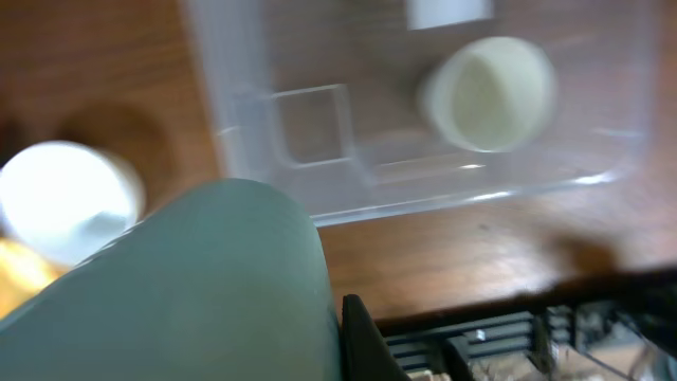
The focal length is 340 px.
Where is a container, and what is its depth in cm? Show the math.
Pixel: (315, 65)
Edge pixels: (212, 112), (650, 112)
Size in pixels = 650 - 212 = 438 px
Physical size ≈ 46.0 cm
Distance = focal length * physical size / size in pixels = 340 * 46.0 / 438 = 35.7 cm
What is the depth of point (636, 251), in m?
0.411
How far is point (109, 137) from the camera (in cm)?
34.2
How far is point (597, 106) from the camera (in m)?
0.359
